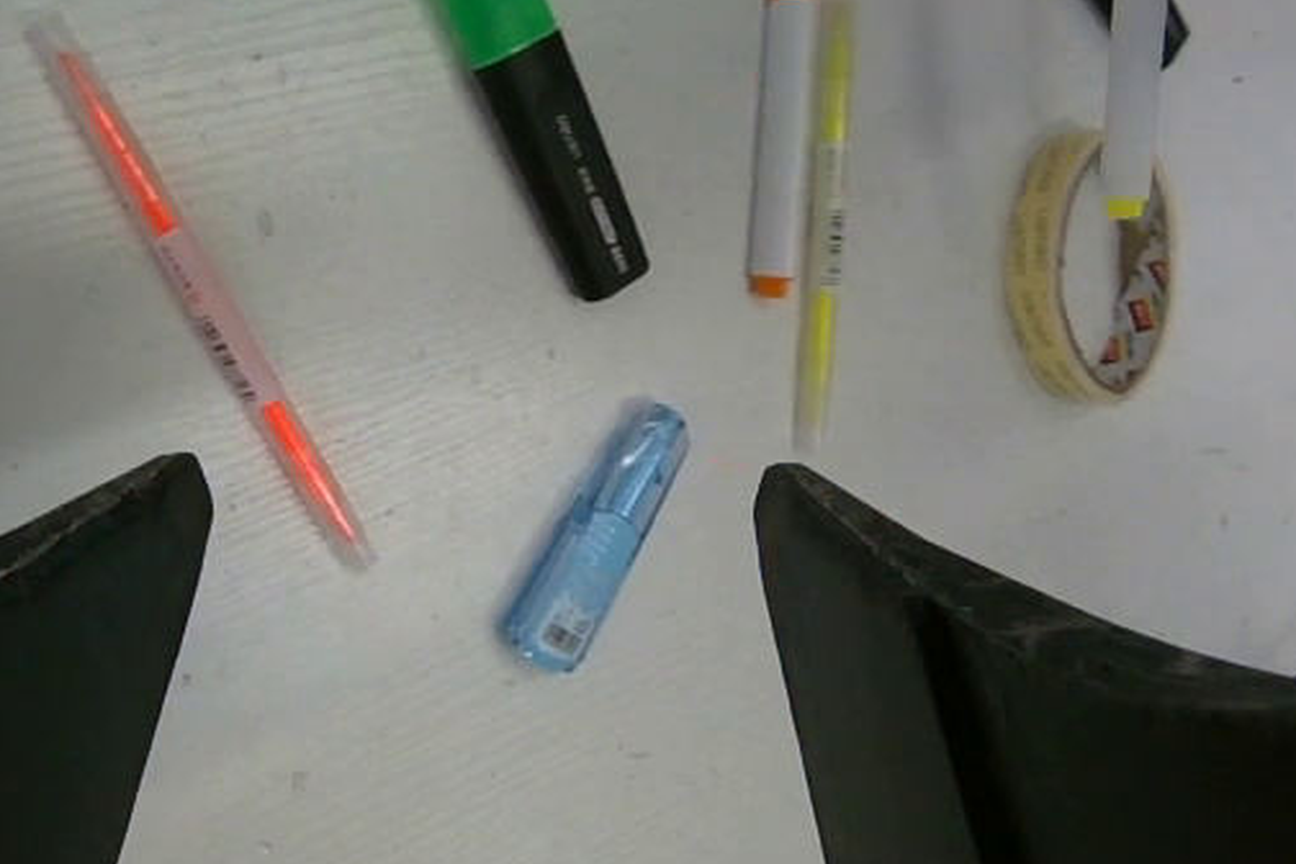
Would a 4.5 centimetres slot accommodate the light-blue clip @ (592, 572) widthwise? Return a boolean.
true

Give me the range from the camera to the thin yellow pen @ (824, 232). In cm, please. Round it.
The distance from the camera to the thin yellow pen @ (824, 232) is 33 centimetres.

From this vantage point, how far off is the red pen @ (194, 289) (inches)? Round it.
In camera coordinates, the red pen @ (194, 289) has a depth of 10 inches.

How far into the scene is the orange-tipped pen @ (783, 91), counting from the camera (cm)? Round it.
The camera sees the orange-tipped pen @ (783, 91) at a depth of 32 centimetres.

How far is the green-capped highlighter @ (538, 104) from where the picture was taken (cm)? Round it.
The distance from the camera to the green-capped highlighter @ (538, 104) is 27 centimetres.

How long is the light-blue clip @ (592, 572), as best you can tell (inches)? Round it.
The length of the light-blue clip @ (592, 572) is about 3 inches.

